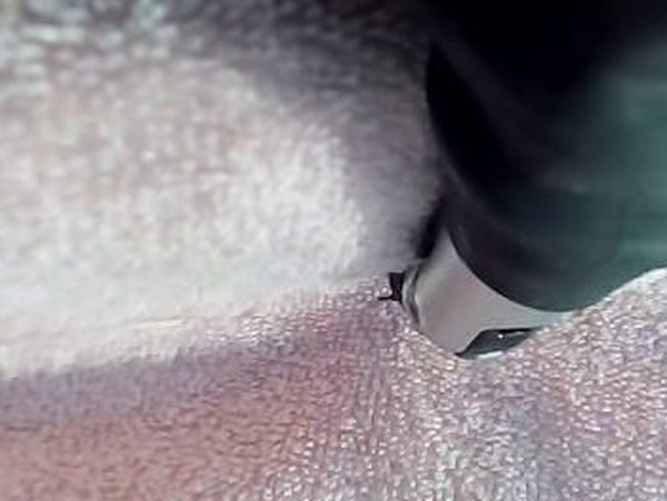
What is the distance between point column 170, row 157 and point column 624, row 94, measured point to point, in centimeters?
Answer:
roughly 9 cm
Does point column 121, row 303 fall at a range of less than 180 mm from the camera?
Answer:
yes
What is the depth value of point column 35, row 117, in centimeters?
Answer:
roughly 11 cm
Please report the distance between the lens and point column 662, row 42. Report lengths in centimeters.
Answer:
roughly 6 cm
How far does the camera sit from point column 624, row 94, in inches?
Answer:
roughly 3 in
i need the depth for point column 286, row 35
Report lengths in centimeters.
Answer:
roughly 11 cm
